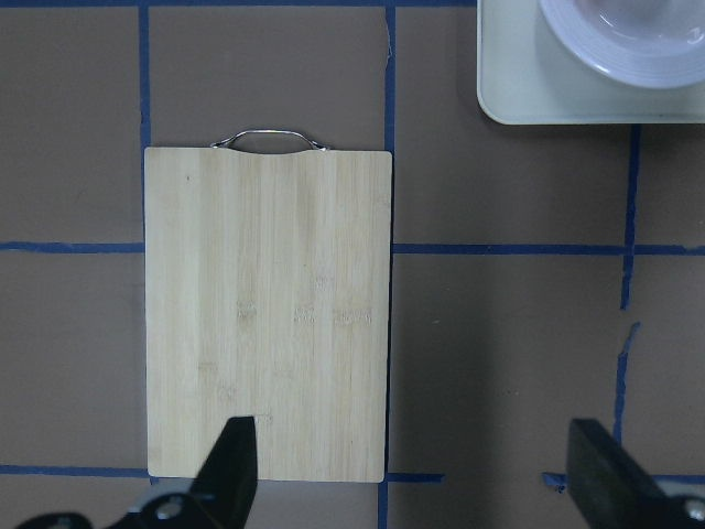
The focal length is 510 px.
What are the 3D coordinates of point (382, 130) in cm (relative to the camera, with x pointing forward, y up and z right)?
(50.3, 13.4, 2.7)

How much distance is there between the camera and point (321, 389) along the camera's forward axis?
0.514 meters

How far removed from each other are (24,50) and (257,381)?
0.401 metres

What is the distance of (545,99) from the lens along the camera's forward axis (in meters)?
0.495

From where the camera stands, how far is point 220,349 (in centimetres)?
51.2

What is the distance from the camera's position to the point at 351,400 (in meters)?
0.514

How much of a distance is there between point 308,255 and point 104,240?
20.9 cm

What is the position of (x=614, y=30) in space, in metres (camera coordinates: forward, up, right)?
(0.488, 0.227, 0.248)

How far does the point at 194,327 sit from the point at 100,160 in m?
0.191

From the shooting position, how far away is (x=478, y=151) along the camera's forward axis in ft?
1.650

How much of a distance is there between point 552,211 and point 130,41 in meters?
0.447

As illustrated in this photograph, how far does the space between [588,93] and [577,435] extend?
448 millimetres

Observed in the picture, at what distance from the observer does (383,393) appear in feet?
1.688

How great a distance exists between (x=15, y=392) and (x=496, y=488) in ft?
1.674

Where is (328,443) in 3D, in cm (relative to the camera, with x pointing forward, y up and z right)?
(51.8, -17.9, -2.7)

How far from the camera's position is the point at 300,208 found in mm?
501

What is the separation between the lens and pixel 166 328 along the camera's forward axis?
1.680 ft

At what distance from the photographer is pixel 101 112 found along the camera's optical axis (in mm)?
505
